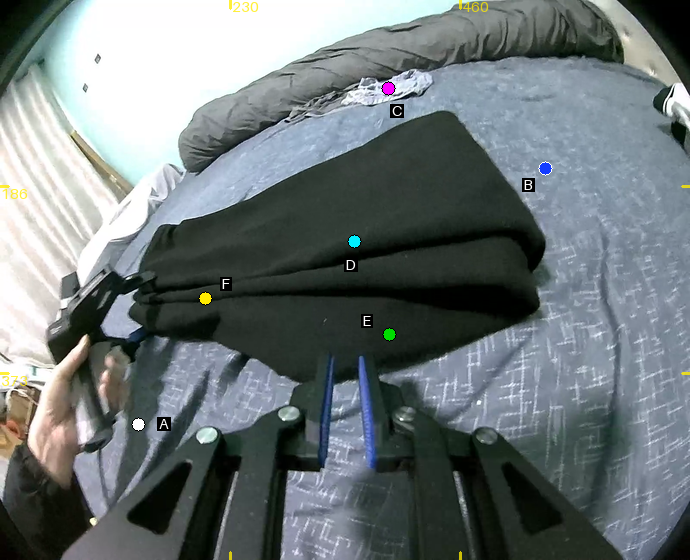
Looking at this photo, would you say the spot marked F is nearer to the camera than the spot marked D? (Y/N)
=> N
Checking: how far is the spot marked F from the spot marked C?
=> 0.594 meters
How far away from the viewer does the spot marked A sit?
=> 0.208 meters
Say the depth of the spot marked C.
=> 0.474 meters
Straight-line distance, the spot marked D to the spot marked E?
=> 0.055 meters
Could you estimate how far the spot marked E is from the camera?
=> 0.137 meters
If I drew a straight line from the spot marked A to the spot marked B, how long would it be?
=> 0.494 meters
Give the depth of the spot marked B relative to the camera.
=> 0.166 meters
